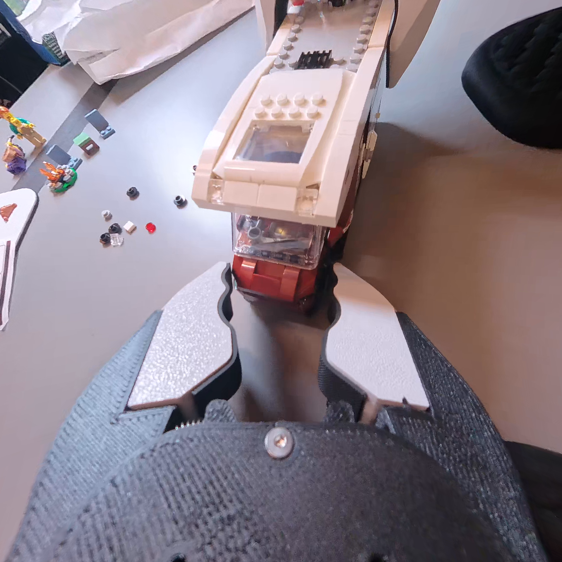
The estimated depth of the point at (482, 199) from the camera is 6 inches.
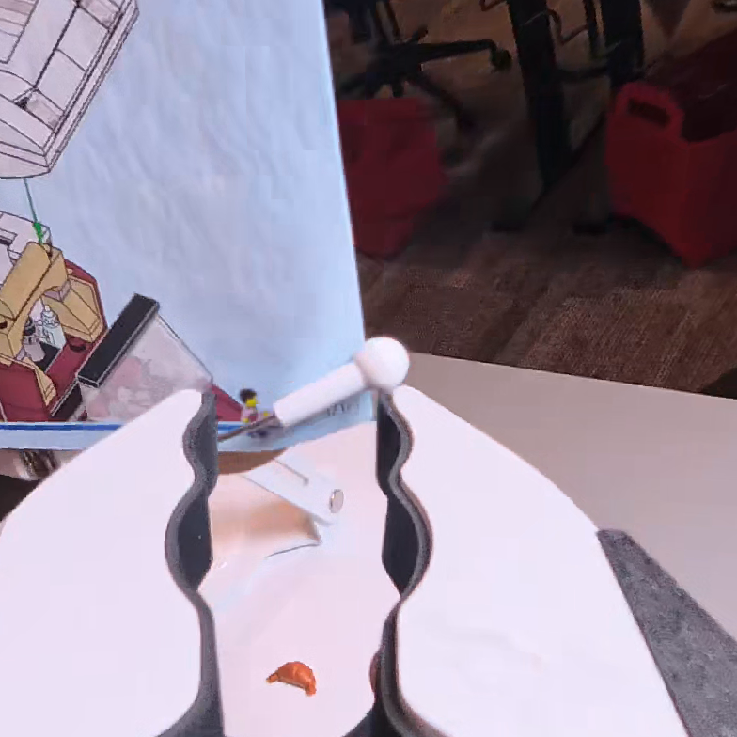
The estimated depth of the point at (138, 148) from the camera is 5 inches.
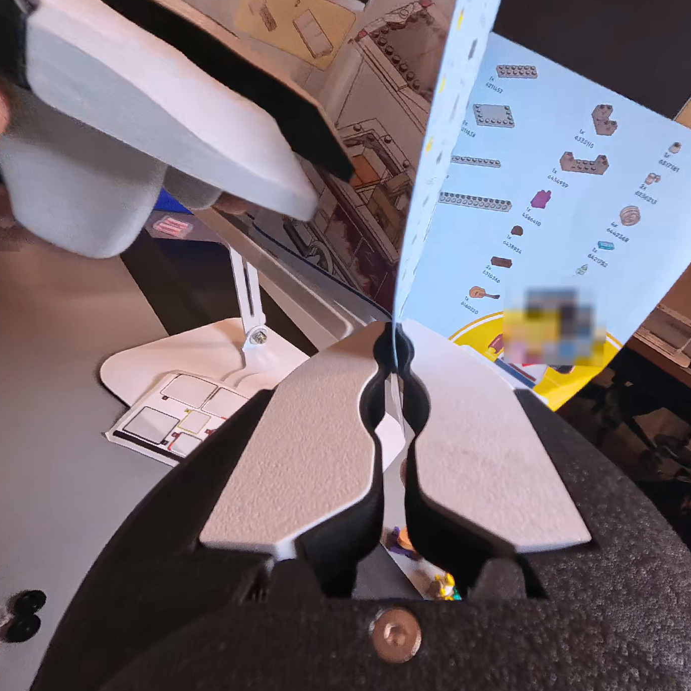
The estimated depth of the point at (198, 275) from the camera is 20 inches.
